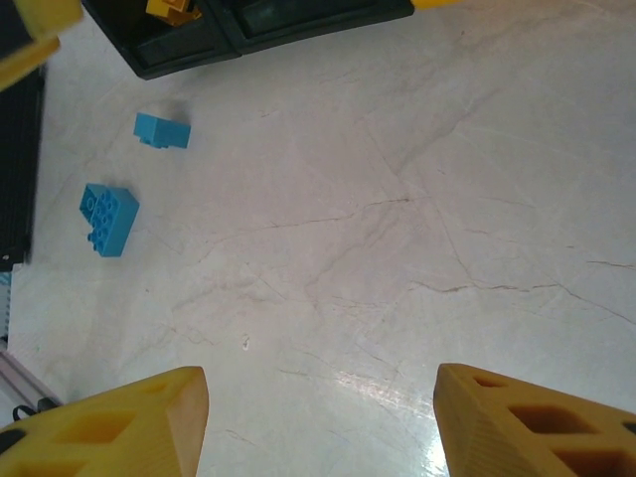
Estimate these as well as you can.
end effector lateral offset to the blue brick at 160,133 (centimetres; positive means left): 13
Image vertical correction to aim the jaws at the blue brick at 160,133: up
